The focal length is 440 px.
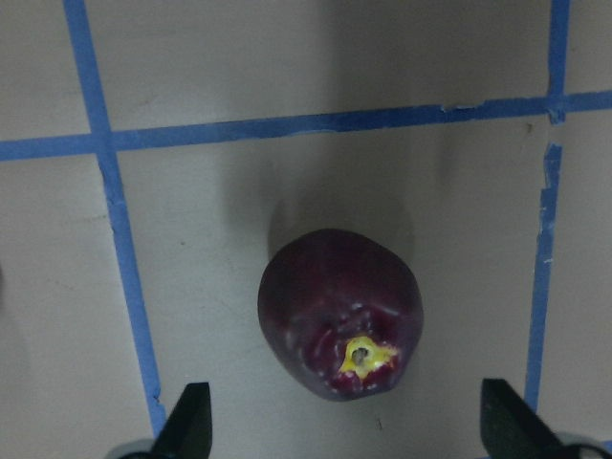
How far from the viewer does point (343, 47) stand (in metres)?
0.220

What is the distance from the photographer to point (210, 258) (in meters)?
0.246

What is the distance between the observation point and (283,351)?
193 millimetres

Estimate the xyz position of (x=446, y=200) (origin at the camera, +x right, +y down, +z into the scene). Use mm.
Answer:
(77, -17, 247)

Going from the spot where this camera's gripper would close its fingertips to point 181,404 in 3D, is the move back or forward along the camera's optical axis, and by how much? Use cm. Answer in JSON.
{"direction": "back", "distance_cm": 3.0}

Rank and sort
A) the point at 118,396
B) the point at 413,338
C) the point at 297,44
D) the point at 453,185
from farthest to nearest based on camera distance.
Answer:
the point at 118,396 → the point at 453,185 → the point at 297,44 → the point at 413,338

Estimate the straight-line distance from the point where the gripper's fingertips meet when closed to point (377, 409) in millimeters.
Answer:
141

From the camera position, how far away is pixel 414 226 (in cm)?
25.0

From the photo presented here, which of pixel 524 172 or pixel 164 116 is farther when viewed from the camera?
pixel 524 172

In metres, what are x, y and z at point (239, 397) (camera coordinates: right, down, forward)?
(-0.043, 0.103, 0.274)

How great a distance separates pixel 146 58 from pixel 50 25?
0.045m

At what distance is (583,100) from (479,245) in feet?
0.309

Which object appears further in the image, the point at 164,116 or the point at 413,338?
the point at 164,116

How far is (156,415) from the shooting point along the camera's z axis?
273 mm

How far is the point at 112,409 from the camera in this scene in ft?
0.884

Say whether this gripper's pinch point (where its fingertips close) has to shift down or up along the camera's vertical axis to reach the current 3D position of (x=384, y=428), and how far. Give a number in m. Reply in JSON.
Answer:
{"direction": "down", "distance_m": 0.072}

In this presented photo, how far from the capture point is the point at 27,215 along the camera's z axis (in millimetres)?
231

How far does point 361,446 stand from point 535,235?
0.173m

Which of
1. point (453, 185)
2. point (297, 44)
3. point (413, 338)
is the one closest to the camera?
point (413, 338)

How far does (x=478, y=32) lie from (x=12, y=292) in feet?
0.925

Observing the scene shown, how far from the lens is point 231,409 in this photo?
10.88 inches

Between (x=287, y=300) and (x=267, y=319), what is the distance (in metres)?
0.017

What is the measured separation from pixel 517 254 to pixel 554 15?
0.422 ft

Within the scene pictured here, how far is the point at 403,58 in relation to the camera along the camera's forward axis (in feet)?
0.733

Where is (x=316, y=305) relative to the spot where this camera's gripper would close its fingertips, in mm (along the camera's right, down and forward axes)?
(-9, -27, 23)

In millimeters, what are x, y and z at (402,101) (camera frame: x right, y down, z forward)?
(48, -67, 230)

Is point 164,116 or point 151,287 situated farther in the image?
point 151,287
